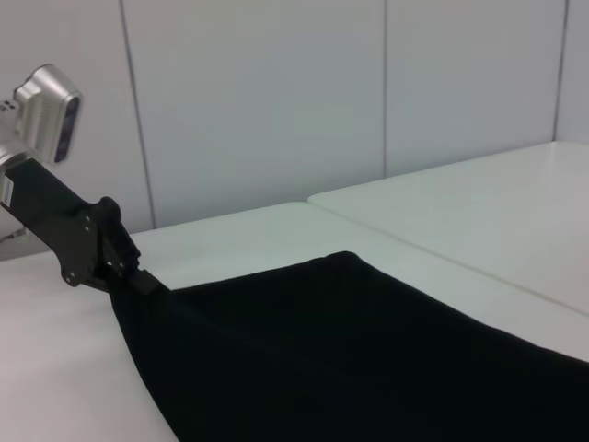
Query: Determine whether the flat black plate at 87,241 or the surface at 531,152 is closer to the camera.
[a] the flat black plate at 87,241 [b] the surface at 531,152
Result: a
Query: distance camera the surface at 359,245
[a] 29.8 cm [b] 64.2 cm
Result: b
Query: how far is it the flat black plate at 87,241 to the surface at 190,20
[a] 158.2 cm [b] 100.2 cm [c] 40.1 cm [d] 63.4 cm
Result: c
Query: Estimate the distance from the camera to the surface at 409,250.
[a] 19.1 cm [b] 61.1 cm [c] 34.2 cm [d] 109.3 cm
Result: b
Query: Which lies at a shorter distance from the camera: the surface at 344,89 or the surface at 217,360?
[a] the surface at 344,89 [b] the surface at 217,360
Result: b
Query: If I'm looking through this camera, how far away is the surface at 288,159?
[a] 50.0 cm [b] 87.5 cm [c] 16.4 cm [d] 28.6 cm
Result: b
Query: What is the depth value of the surface at 190,20?
[a] 75.5 cm [b] 162.3 cm
Result: a
Query: How much is the distance from the surface at 344,89 to the surface at 217,360?
[a] 17.4 cm [b] 58.3 cm [c] 31.8 cm
Result: b
